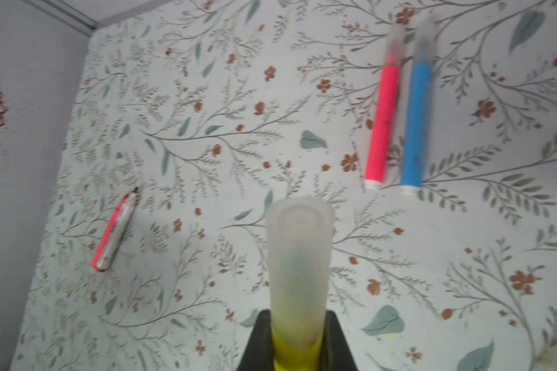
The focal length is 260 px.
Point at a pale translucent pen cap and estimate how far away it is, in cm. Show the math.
Location: (395, 37)
Edge pixels: (392, 65), (397, 24)
Size in the image = √((397 − 392)² + (65 − 24)²) = 41 px
Real size ≈ 3.7 cm
Depth = focal length × real size ÷ size in the image = 260 × 3.7 ÷ 41 = 23.5 cm
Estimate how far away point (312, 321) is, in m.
0.05
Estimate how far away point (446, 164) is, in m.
0.20
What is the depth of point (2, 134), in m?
0.52
